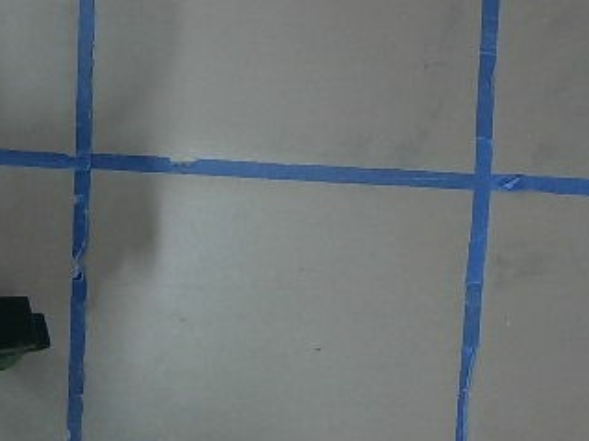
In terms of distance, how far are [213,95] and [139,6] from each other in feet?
0.229

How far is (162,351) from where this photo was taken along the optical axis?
0.552 meters

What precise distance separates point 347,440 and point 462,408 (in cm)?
7.4

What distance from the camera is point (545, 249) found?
0.511 m

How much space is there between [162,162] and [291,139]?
0.081m

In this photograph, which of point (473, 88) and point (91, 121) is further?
point (91, 121)

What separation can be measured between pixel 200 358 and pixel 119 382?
0.055m

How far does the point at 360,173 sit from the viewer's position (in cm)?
51.8

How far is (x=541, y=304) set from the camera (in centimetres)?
51.7

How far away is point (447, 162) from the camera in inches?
20.10

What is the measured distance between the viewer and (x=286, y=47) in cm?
51.2

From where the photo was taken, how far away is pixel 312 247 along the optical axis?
529 mm

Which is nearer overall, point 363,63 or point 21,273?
point 363,63

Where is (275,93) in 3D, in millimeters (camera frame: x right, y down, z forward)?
(-12, -77, 517)

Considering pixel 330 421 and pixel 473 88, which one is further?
pixel 330 421

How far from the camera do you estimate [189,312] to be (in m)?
0.546

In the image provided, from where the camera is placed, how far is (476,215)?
1.683ft

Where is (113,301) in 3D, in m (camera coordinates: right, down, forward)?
(-0.112, 0.050, 0.550)

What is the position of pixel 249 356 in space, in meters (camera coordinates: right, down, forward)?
(-0.028, 0.084, 0.545)

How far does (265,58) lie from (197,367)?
19.7 centimetres

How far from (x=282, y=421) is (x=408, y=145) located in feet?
0.620
